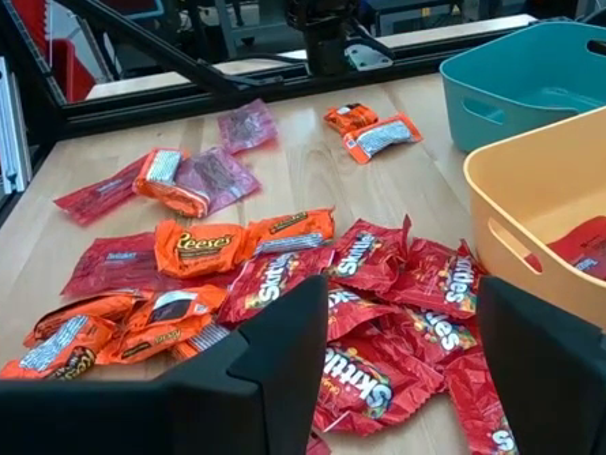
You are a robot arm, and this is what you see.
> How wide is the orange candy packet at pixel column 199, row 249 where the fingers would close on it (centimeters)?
Approximately 6.4 centimeters.
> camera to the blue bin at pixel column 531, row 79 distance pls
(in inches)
Estimated at 20.5 inches.
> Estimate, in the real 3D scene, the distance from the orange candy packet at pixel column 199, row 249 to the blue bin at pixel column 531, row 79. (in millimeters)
Close to 415 millimeters.
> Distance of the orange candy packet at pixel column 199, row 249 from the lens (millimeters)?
Around 343 millimeters.
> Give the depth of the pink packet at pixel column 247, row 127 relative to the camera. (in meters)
Depth: 0.530 meters.
